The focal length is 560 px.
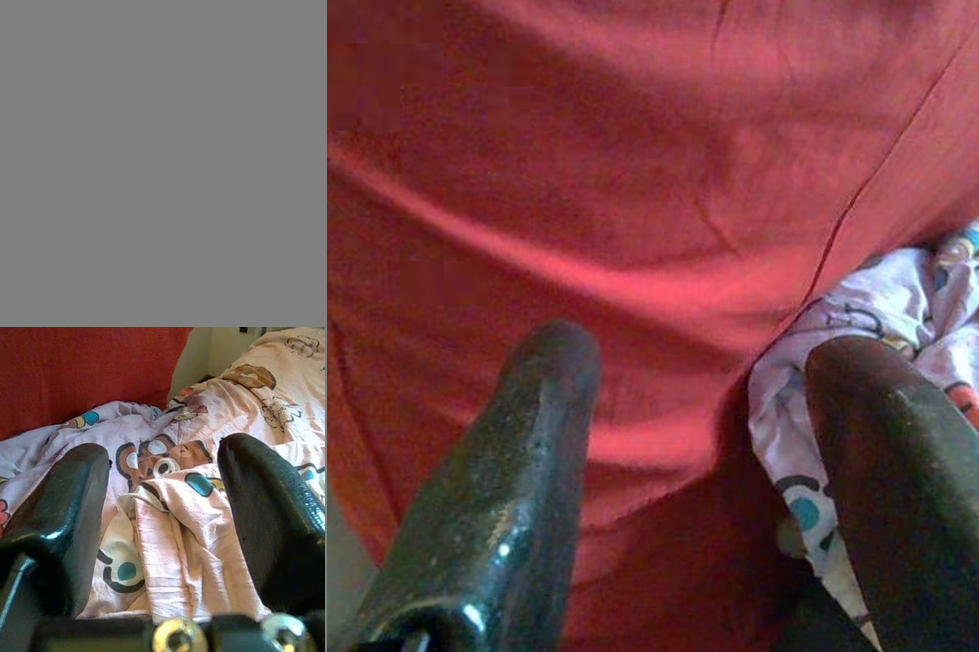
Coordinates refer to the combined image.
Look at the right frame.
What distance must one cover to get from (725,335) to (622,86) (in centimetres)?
16.8

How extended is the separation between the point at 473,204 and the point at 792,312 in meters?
0.258

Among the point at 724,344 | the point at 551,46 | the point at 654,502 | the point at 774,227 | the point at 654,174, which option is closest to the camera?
the point at 551,46

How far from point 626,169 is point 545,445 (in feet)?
0.404

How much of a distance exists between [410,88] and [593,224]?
67mm

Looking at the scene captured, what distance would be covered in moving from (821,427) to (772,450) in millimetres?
360

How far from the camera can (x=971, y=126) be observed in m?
0.336

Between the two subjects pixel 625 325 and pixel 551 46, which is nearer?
pixel 551 46

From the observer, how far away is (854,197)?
28.8cm

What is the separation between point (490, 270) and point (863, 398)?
0.414ft

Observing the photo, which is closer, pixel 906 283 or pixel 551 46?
pixel 551 46

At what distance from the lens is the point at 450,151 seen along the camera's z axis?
0.144 m

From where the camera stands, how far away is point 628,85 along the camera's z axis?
0.150m

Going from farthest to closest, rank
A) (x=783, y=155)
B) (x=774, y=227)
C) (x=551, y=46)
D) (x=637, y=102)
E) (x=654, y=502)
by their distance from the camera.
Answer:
(x=654, y=502)
(x=774, y=227)
(x=783, y=155)
(x=637, y=102)
(x=551, y=46)

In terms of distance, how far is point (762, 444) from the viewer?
44.7 cm

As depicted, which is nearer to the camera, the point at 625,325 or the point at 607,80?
the point at 607,80

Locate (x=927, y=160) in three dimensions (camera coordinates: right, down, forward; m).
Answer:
(0.170, -0.102, 0.335)

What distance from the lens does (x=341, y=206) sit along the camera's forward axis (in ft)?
0.480

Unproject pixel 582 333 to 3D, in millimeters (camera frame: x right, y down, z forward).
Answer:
(-13, 1, 99)

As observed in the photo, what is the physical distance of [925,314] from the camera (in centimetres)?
48.5

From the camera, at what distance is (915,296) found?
1.616 feet

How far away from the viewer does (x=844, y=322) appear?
17.92 inches

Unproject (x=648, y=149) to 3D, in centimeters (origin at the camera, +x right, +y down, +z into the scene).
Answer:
(-0.2, -5.4, 16.9)
